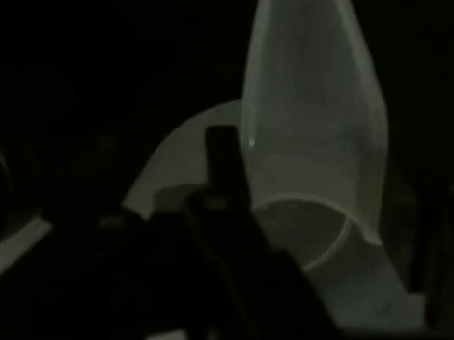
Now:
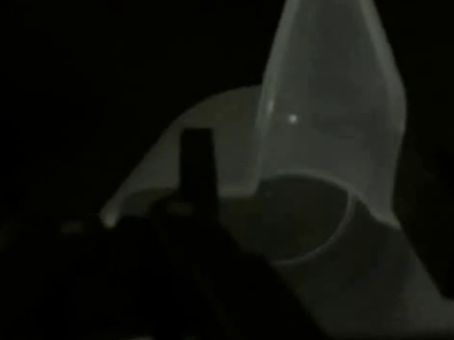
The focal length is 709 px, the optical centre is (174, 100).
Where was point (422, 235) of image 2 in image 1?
on the gripper
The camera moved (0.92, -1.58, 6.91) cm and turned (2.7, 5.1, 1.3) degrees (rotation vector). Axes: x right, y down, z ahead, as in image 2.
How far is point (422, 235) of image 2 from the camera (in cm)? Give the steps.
Same point in image 1: it moves with the camera, so can't triangulate
Depth ≈ 15.0 cm
